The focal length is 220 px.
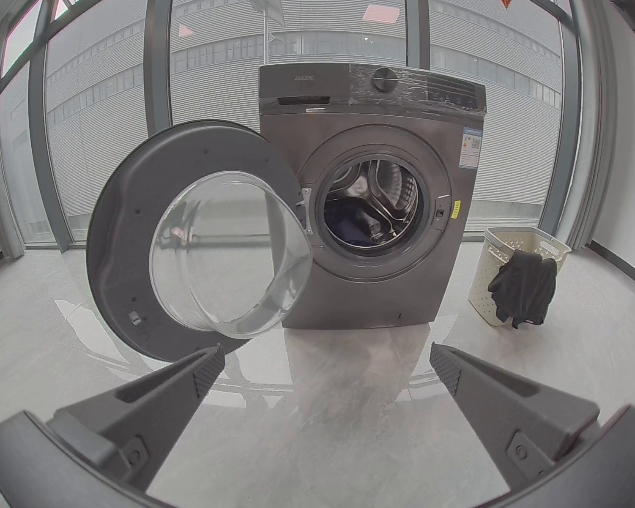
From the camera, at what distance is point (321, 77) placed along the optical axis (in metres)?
0.403

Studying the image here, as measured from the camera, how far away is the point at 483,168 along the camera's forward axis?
1.223m

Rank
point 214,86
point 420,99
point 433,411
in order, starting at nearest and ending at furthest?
point 420,99 → point 433,411 → point 214,86

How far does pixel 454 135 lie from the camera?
0.458 meters

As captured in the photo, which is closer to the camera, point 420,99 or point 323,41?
point 420,99

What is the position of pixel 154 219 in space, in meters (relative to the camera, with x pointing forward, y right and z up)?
(0.254, -0.219, 0.044)

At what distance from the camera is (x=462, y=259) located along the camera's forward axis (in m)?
1.217

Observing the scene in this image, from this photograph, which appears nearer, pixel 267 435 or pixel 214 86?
pixel 267 435

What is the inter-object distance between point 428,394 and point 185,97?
179.7 centimetres

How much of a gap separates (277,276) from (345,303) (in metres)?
0.328

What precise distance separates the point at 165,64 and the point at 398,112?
139.6 cm

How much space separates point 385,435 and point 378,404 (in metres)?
0.096

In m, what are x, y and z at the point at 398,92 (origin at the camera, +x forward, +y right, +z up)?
(0.411, 0.187, 0.370)

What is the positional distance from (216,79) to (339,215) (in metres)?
1.063

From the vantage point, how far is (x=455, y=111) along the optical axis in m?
0.423

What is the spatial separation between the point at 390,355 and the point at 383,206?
560mm

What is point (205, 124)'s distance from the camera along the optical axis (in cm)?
27.7

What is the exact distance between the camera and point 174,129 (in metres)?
0.249

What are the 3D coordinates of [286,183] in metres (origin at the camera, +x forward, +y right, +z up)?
(0.453, -0.067, 0.150)

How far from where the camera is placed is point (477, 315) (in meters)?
0.816

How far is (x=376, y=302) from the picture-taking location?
0.728 metres

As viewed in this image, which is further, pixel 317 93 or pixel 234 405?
pixel 234 405

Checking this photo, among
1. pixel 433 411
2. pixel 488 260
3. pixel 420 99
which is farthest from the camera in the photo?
pixel 488 260
